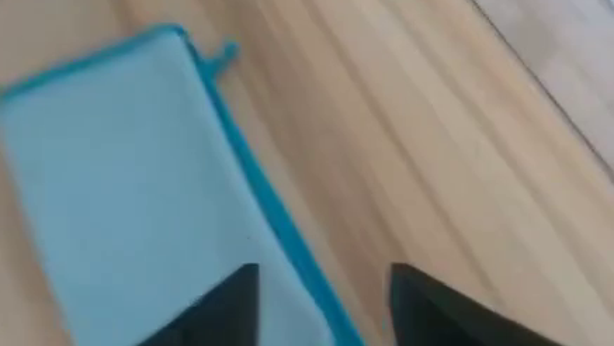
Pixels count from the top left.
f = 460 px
Q: tcp to the light blue towel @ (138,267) along the approach axis, how far
[cm]
A: 7.4 centimeters
Q: Where is the light blue towel left-right relative to the gripper fingers, and how far? [cm]
A: left by 7.5 centimeters
